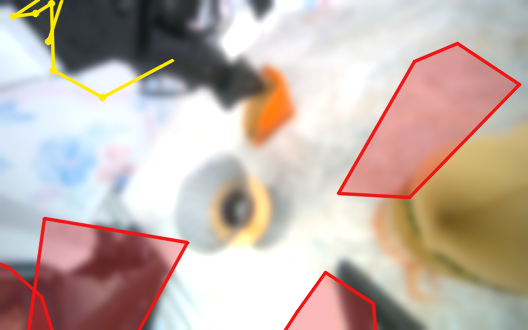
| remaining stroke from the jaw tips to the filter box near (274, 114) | 12.1in |
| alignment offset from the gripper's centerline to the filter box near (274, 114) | right 2.0in and up 0.3in |
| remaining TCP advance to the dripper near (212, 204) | 6.3in |
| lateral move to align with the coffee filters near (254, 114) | right 0.5in |
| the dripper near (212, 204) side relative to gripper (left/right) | left |
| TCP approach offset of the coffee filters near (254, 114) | 13.1in |
